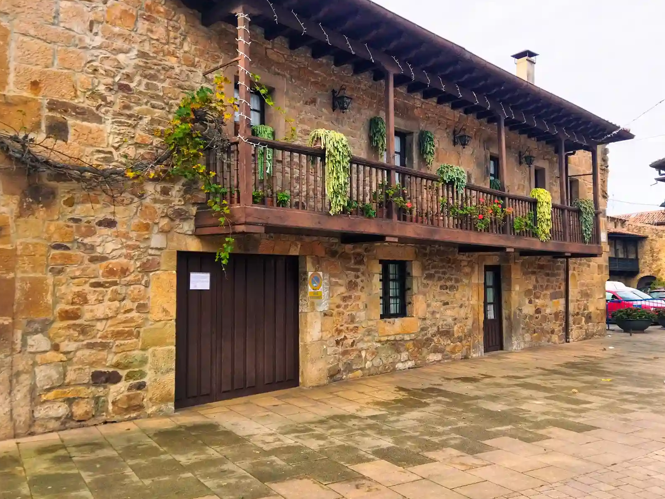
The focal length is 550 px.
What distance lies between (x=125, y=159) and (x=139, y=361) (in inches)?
88.3

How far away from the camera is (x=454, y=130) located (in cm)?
1057

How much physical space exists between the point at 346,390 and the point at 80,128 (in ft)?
15.2

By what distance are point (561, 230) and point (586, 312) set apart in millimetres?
3725

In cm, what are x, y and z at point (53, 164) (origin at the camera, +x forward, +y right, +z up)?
(553, -280, 86)

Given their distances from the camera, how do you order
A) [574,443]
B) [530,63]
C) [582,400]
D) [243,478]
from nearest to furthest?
[243,478] < [574,443] < [582,400] < [530,63]

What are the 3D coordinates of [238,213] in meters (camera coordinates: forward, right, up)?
(6.02, -1.03, 0.40)

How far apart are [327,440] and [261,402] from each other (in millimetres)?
1836

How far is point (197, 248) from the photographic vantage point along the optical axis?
6.62 m

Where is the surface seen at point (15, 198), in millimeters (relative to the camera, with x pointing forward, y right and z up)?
(5389, -3105, 502)

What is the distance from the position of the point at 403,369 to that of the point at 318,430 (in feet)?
12.6

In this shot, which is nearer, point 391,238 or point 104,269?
point 104,269

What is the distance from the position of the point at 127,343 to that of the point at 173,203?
1660 mm

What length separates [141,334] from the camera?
6.12m

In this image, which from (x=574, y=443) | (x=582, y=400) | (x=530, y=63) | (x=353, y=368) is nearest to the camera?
(x=574, y=443)

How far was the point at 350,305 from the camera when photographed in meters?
8.38

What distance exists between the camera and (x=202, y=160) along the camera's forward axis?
21.3 ft

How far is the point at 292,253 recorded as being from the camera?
25.0 feet

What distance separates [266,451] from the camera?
4.90 meters

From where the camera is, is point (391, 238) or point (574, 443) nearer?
point (574, 443)

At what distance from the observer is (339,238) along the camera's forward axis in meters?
8.18

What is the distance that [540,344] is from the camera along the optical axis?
12646 mm

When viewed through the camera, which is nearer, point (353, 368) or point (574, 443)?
point (574, 443)
